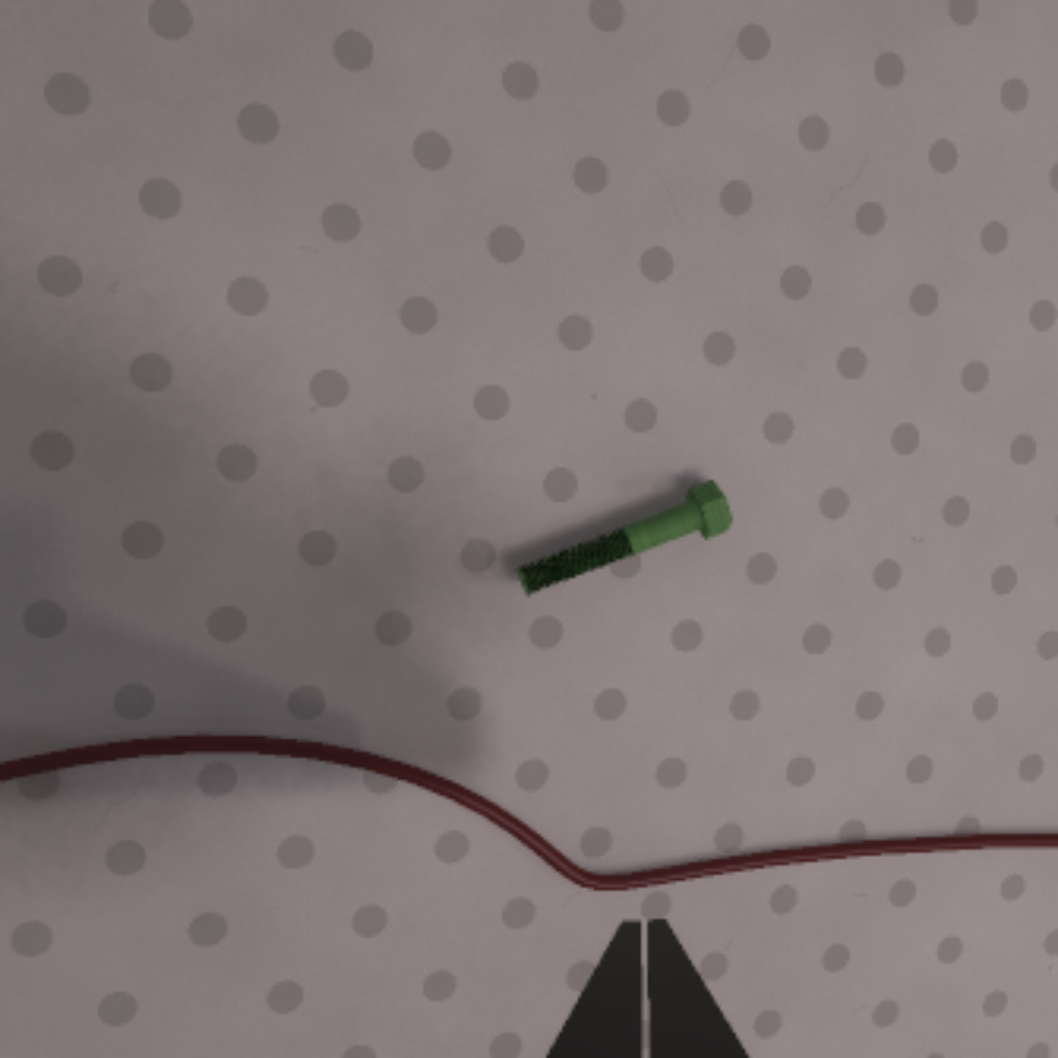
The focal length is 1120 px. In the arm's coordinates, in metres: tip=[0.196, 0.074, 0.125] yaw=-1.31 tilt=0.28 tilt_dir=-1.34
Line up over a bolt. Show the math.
Bolt: pixel (633, 538)
Going straight down, the gripper lands at: (569, 807)
Gap right in the image: about 0.012 m
Gap up in the image: about 0.055 m
Image right, in the arm's axes = (cos(yaw), sin(yaw)) = (cos(-1.31), sin(-1.31)) = (0.258, -0.966)
Image up, in the arm's axes = (-sin(yaw), cos(yaw)) = (0.966, 0.258)
Move = gap right * image right + gap up * image up = 0.012 * (0.258, -0.966) + 0.055 * (0.966, 0.258) = (0.056, 0.003) m
Target = tip + move = (0.196, 0.074) + (0.056, 0.003) = (0.252, 0.077) m
Length of the move = sqrt(0.056^2 + 0.003^2) = 0.056 m
Lined up to begin with (within 0.02 m)? 0.056 >= 0.02, so no
